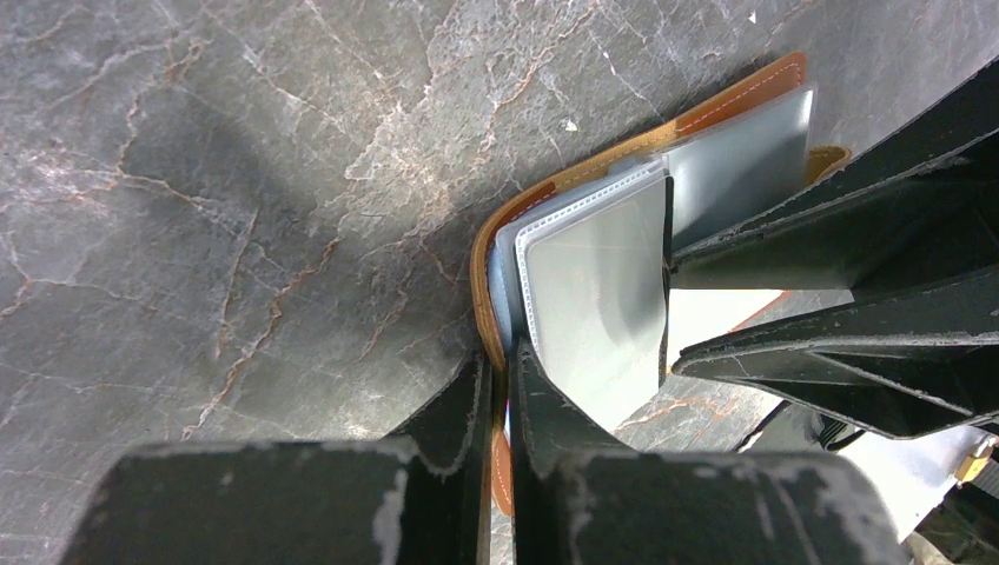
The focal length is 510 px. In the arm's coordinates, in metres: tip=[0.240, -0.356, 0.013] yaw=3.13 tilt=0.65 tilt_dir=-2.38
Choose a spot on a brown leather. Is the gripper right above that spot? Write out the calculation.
Brown leather: at (779, 77)
Going straight down, the gripper lands at: (489, 335)
Gap right in the picture ~ 0.107 m
Gap up in the picture ~ 0.070 m
Picture right, in the arm's axes = (cos(yaw), sin(yaw)) = (cos(3.13), sin(3.13)) = (-1.000, 0.012)
Picture up, in the arm's axes = (-sin(yaw), cos(yaw)) = (-0.012, -1.000)
Move = gap right * picture right + gap up * picture up = 0.107 * (-1.000, 0.012) + 0.070 * (-0.012, -1.000) = (-0.108, -0.069) m
Target = tip + move = (0.240, -0.356) + (-0.108, -0.069) = (0.132, -0.425) m
Length of the move = sqrt((-0.108)**2 + (-0.069)**2) = 0.128 m
Lined up (within 0.02 m)? 0.128 >= 0.02, so no
